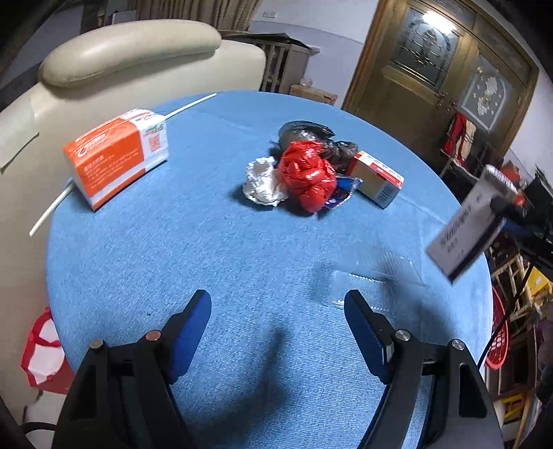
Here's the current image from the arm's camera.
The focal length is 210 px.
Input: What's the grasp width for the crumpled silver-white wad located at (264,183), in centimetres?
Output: approx. 4.2 centimetres
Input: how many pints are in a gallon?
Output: there are 8 pints in a gallon.
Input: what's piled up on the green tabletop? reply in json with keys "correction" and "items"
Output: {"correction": "the tabletop is blue, not green", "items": "crumpled packets in red, white and black"}
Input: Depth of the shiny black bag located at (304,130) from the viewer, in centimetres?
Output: approx. 28.9 centimetres
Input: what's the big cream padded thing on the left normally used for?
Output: it looks like a seat, so it's for sitting on.
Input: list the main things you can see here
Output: table, boxes, crumpled packets, padded seat, door, black gripper
